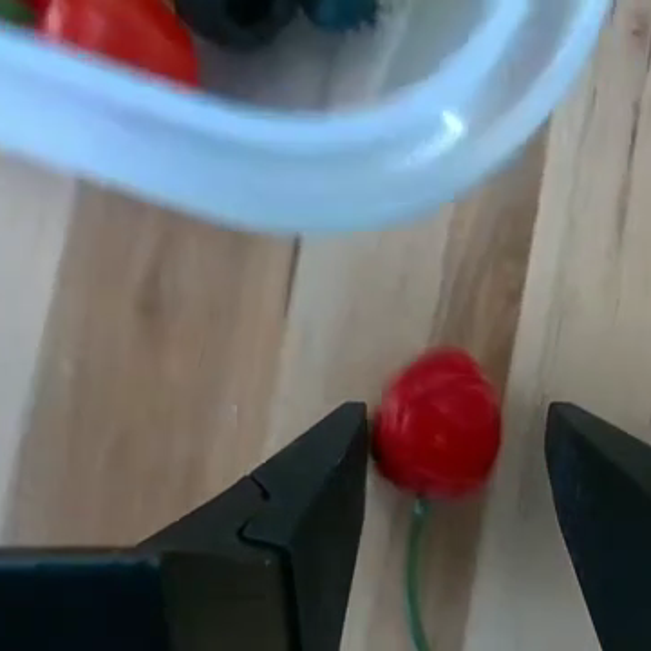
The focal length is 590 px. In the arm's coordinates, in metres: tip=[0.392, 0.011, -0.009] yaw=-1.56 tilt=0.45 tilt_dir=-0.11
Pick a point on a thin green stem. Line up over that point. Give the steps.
Thin green stem: at (420, 512)
Where the gripper would land: (469, 433)
Gap right in the picture ≈ -0.009 m
Gap up in the picture ≈ -0.016 m
Picture right, in the arm's axes = (cos(yaw), sin(yaw)) = (cos(-1.56), sin(-1.56)) = (0.011, -1.000)
Picture up, in the arm's axes = (-sin(yaw), cos(yaw)) = (1.000, 0.011)
Move = gap right × picture right + gap up × picture up = -0.009 × (0.011, -1.000) + (-0.016) × (1.000, 0.011) = (-0.016, 0.009) m
Goal = tip + move = (0.392, 0.011) + (-0.016, 0.009) = (0.376, 0.020) m
Distance to move = √((-0.016)² + 0.009²) = 0.018 m
Lined up to begin with (within 0.02 m)? 0.018 < 0.02, so yes
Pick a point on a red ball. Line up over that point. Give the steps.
Red ball: at (436, 422)
Where the gripper would land: (469, 433)
Gap right in the picture ≈ -0.006 m
Gap up in the picture ≈ 0.002 m
Picture right, in the arm's axes = (cos(yaw), sin(yaw)) = (cos(-1.56), sin(-1.56)) = (0.011, -1.000)
Picture up, in the arm's axes = (-sin(yaw), cos(yaw)) = (1.000, 0.011)
Move = gap right × picture right + gap up × picture up = -0.006 × (0.011, -1.000) + 0.002 × (1.000, 0.011) = (0.002, 0.006) m
Goal = tip + move = (0.392, 0.011) + (0.002, 0.006) = (0.394, 0.017) m
Distance to move = √(0.002² + 0.006²) = 0.006 m
Lined up to begin with (within 0.02 m)? 0.006 < 0.02, so yes
